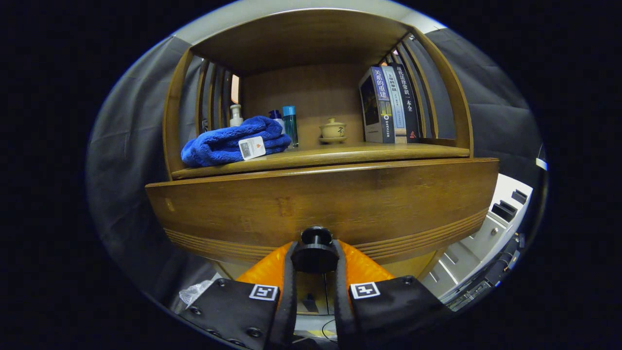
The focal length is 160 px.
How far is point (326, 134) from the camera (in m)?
0.479
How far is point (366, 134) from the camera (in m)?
0.506
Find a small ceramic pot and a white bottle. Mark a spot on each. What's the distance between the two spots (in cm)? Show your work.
Small ceramic pot: at (333, 129), depth ≈ 46.3 cm
White bottle: at (236, 120), depth ≈ 44.7 cm
Difference across the image ≈ 32.1 cm
Depth difference = 46.3 - 44.7 = 1.6 cm
Distance = √(difference across the image² + depth difference²) = √(32.1² + 1.6²) = 32.1 cm
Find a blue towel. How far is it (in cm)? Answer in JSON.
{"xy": [212, 149], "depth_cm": 19.0}
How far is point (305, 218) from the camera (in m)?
0.144
